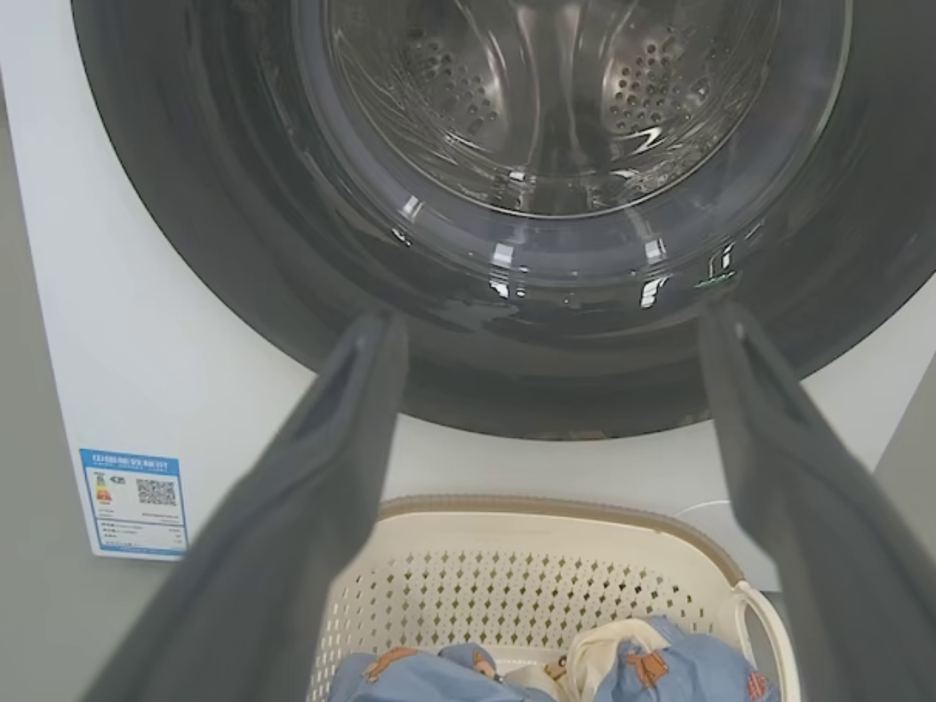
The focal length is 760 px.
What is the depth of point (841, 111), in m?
0.43
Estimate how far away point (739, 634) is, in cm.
50.8
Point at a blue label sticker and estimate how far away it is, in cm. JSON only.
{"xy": [132, 480], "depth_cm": 54.4}
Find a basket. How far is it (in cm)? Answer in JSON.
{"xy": [502, 573], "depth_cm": 57.1}
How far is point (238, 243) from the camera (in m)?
0.42
